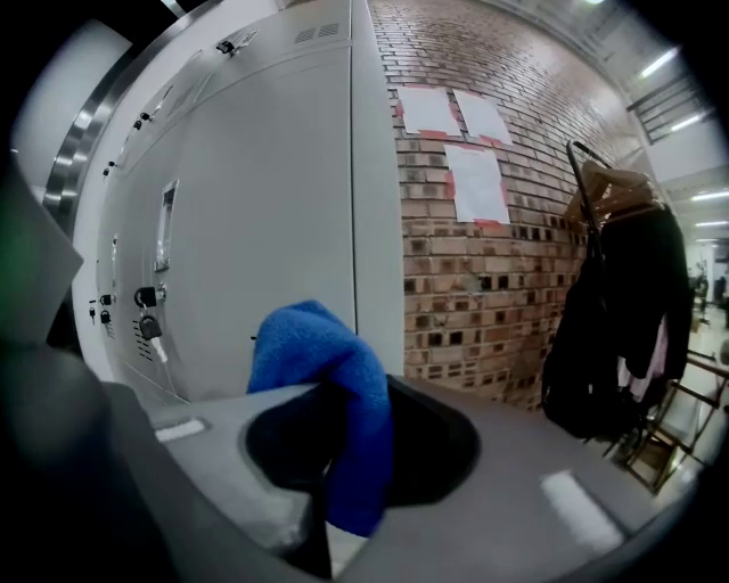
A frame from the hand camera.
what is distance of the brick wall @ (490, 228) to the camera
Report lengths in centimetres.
48.7 centimetres, roughly.
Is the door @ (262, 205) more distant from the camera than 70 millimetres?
yep
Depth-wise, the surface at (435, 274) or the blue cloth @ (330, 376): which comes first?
Looks like the blue cloth @ (330, 376).
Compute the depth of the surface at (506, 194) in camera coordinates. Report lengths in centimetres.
That's 47.0 centimetres.
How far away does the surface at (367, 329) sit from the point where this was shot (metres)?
I'd estimate 0.111 metres.
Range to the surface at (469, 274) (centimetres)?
50.7 centimetres.
